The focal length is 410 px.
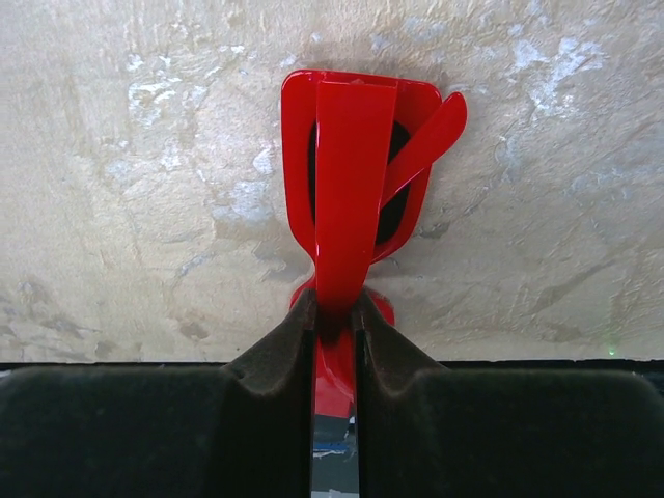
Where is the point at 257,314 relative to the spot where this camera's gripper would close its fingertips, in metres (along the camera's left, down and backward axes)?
(0.034, 0.011, -0.029)

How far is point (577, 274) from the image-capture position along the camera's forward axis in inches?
5.79

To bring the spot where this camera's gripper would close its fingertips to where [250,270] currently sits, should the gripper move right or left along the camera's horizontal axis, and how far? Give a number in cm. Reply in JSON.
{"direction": "left", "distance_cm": 3.4}

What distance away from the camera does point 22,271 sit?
0.581 ft

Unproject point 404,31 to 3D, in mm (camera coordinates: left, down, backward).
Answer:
(-17, -58, -106)

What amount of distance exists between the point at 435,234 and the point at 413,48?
61 millimetres

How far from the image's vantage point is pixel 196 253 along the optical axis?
16.0 centimetres

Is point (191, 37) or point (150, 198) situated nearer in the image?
point (191, 37)

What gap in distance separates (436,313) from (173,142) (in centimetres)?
11.7

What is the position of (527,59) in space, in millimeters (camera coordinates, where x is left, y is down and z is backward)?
(-50, -52, -107)

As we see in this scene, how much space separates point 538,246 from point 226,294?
0.403 feet

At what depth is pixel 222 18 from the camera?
10.9 centimetres

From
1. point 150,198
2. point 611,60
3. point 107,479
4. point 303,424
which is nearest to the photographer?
point 107,479

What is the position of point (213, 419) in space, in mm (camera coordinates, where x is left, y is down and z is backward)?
(11, 14, -35)

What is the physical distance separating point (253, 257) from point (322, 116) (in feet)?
0.24

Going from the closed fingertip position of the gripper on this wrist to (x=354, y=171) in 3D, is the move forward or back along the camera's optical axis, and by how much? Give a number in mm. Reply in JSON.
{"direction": "back", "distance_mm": 45}

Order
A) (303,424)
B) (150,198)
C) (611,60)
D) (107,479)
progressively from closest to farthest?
(107,479)
(303,424)
(611,60)
(150,198)

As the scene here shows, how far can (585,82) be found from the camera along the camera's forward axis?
109 mm

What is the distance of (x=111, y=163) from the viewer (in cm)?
13.9

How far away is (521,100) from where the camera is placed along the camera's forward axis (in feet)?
0.37

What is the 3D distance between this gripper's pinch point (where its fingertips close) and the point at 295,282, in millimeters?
22

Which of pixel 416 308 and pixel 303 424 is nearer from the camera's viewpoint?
pixel 303 424

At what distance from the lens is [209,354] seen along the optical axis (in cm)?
19.9

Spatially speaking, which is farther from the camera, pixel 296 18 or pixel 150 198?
pixel 150 198

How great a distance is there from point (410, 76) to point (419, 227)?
51 mm

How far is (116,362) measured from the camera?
0.698ft

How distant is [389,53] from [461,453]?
105 millimetres
